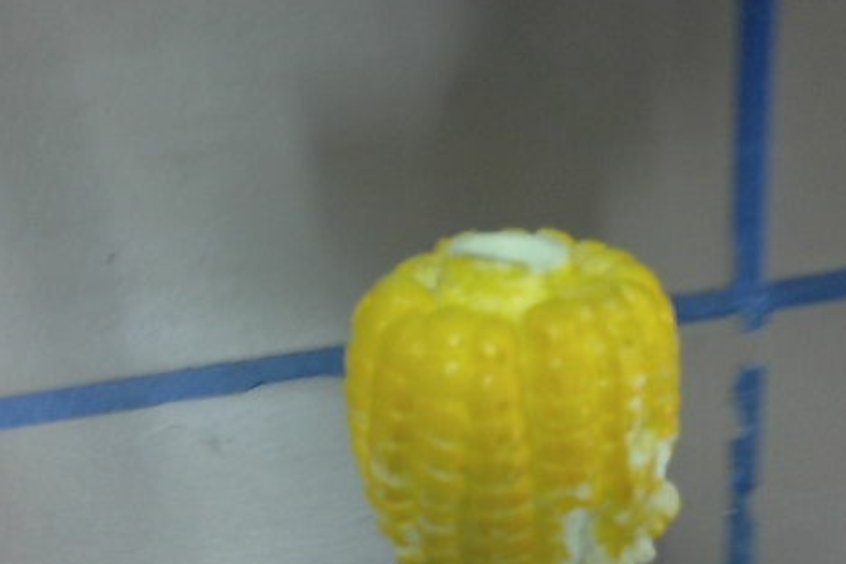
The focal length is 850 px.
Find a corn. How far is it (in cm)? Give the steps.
Pixel: (513, 353)
Endpoints: (361, 468), (664, 468)
Apparent size = 664 - 361 = 303 px
True size ≈ 5.5 cm
Depth = focal length · true size / apparent size = 850 · 5.5 / 303 = 15.4 cm
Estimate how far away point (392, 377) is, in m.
0.147
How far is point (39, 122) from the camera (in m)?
0.231
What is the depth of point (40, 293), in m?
0.248
